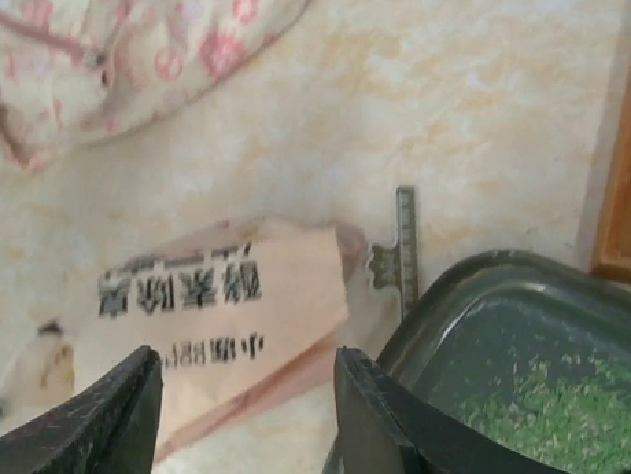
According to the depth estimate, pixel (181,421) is 33.4 cm from the camera.
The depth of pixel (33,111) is 59.4 cm.
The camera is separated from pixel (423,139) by 54.9 cm.
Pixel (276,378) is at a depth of 34.2 cm.
